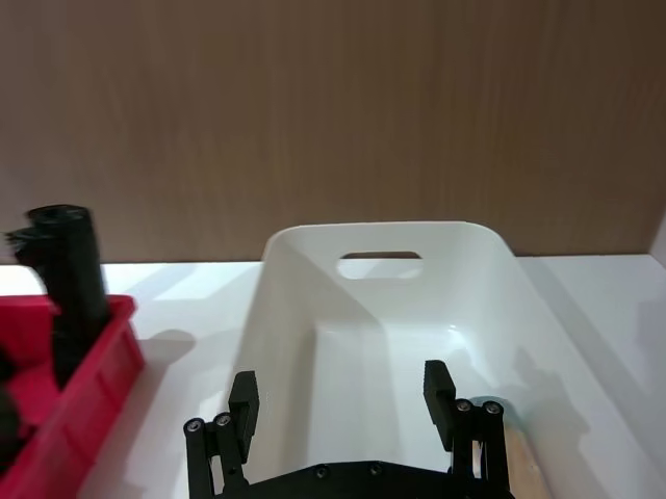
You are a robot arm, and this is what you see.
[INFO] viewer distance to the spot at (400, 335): 40.3 centimetres.
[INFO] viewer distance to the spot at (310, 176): 47.1 centimetres.
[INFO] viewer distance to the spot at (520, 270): 29.2 centimetres.
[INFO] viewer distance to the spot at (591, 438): 21.2 centimetres.
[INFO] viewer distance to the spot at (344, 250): 37.4 centimetres.
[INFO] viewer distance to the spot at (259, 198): 48.9 centimetres.
